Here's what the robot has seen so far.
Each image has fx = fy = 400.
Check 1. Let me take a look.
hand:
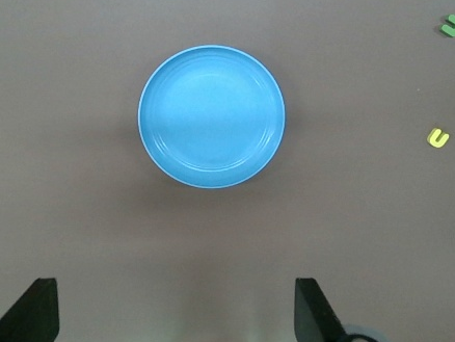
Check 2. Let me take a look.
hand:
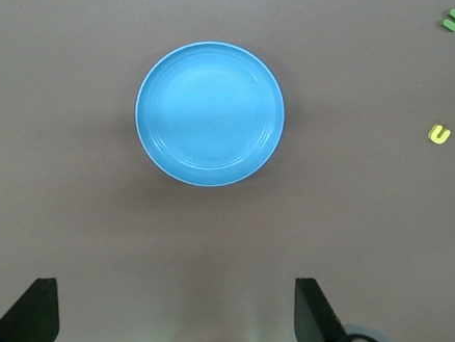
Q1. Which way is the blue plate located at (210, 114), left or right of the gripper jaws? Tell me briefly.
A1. Right, no doubt.

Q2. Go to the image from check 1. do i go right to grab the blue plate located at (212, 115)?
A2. Yes

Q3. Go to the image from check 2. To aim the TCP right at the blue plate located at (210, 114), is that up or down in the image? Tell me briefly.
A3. Up, in the image.

